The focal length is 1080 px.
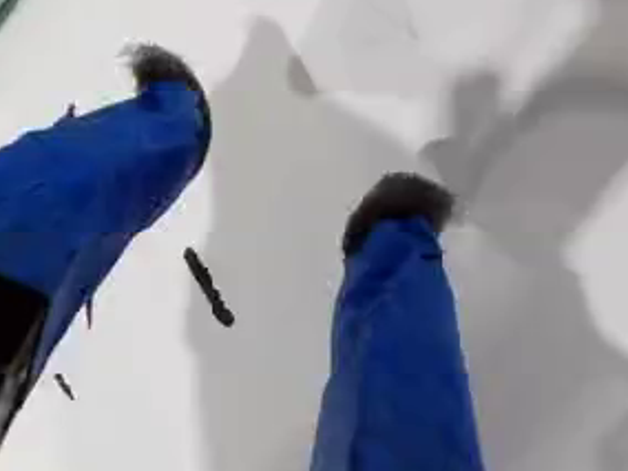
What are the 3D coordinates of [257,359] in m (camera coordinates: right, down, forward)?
(-0.011, 0.024, 0.208)

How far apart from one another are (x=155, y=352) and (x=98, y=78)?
55mm

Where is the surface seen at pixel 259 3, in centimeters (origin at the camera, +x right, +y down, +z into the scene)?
(-0.9, -4.1, 19.6)

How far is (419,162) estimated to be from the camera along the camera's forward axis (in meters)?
0.186

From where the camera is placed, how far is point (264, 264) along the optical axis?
20.4 cm

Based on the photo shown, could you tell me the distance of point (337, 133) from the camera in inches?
7.58

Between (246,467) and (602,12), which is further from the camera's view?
(246,467)

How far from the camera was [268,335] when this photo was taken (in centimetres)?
20.6

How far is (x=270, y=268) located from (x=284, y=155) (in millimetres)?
22

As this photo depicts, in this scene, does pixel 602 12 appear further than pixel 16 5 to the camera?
No

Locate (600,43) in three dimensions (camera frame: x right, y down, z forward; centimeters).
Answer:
(4.5, -3.0, 17.0)

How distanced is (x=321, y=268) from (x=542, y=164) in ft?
0.150

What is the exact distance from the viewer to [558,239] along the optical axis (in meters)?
0.177

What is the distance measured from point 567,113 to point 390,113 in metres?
0.031

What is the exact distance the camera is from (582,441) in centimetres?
18.1

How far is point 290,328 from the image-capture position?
204 millimetres

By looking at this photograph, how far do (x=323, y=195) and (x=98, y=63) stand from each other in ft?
0.177

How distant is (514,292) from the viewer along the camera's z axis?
0.182m

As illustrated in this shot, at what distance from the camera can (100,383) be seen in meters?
0.227

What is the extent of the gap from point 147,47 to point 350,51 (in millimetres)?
42
